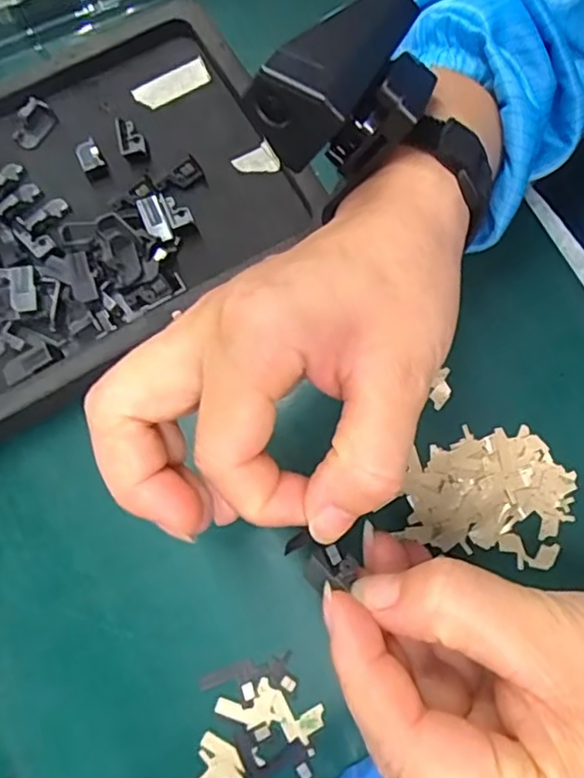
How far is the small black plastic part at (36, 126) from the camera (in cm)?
28.9
